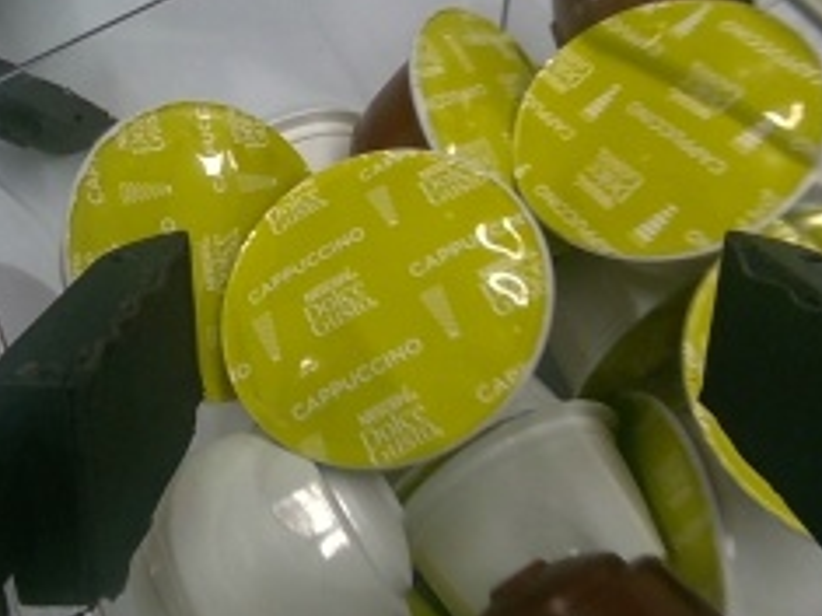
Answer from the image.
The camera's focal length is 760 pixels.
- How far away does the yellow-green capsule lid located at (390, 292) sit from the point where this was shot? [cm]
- 11.6 cm or so.
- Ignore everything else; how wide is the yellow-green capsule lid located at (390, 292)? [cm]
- It measures about 5.2 cm.
